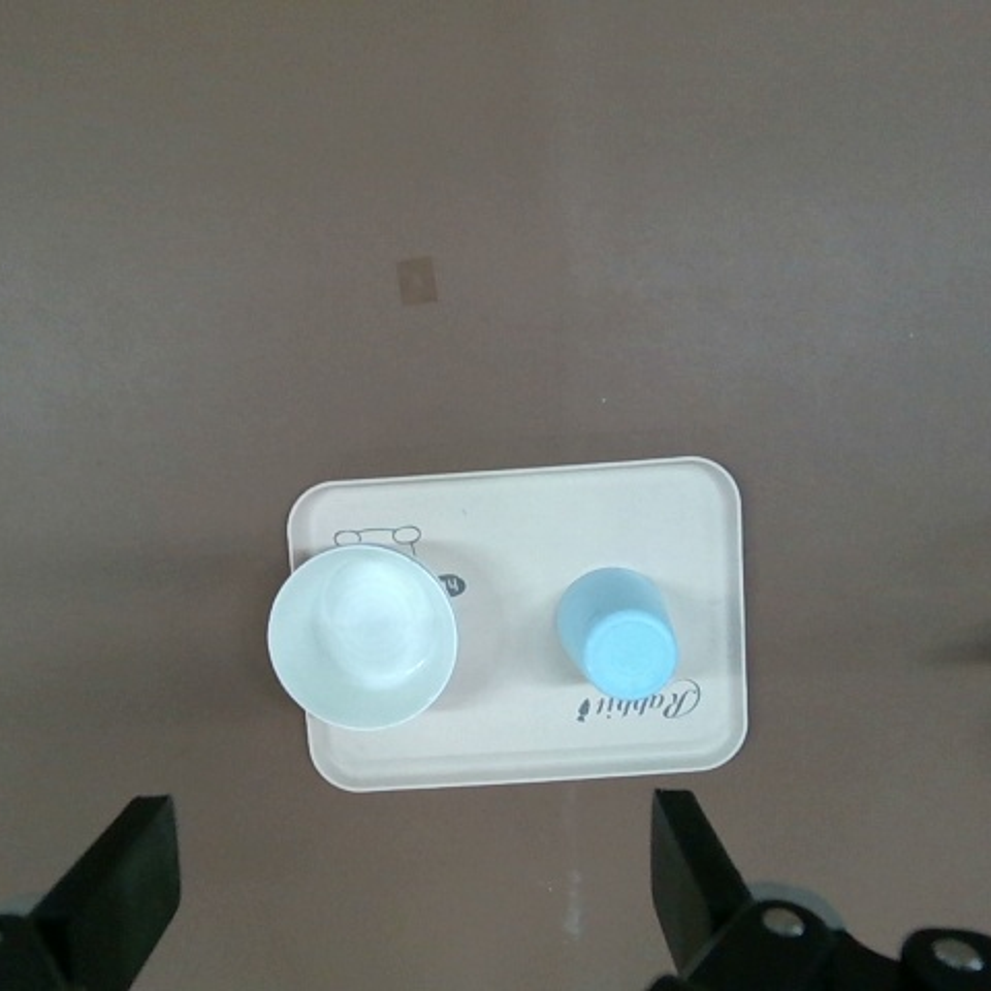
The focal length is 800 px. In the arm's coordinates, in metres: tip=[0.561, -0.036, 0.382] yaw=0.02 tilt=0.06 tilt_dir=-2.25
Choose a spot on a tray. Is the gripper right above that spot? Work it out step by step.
Tray: at (506, 537)
Spot straight below the gripper: (474, 521)
Offset right in the image ≈ 0.022 m
Offset up in the image ≈ -0.011 m
Image right, in the arm's axes = (cos(yaw), sin(yaw)) = (cos(0.02), sin(0.02)) = (1.000, 0.020)
Image up, in the arm's axes = (-sin(yaw), cos(yaw)) = (-0.020, 1.000)
Move = offset right · image right + offset up · image up = 0.022 · (1.000, 0.020) + (-0.011) · (-0.020, 1.000) = (0.022, -0.011) m
New position = tip + move = (0.561, -0.036) + (0.022, -0.011) = (0.583, -0.047) m
Distance to move = √(0.022² + (-0.011)²) = 0.025 m
Lined up (within 0.02 m)? 0.025 ≥ 0.02, so no
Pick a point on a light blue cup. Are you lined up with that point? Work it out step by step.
Light blue cup: at (616, 634)
Spot straight below the gripper: (474, 521)
Offset right in the image ≈ 0.084 m
Offset up in the image ≈ -0.055 m
Image right, in the arm's axes = (cos(yaw), sin(yaw)) = (cos(0.02), sin(0.02)) = (1.000, 0.020)
Image up, in the arm's axes = (-sin(yaw), cos(yaw)) = (-0.020, 1.000)
Move = offset right · image right + offset up · image up = 0.084 · (1.000, 0.020) + (-0.055) · (-0.020, 1.000) = (0.085, -0.053) m
New position = tip + move = (0.561, -0.036) + (0.085, -0.053) = (0.646, -0.089) m
Distance to move = √(0.085² + (-0.053)²) = 0.100 m
Lined up (within 0.02 m)? 0.100 ≥ 0.02, so no
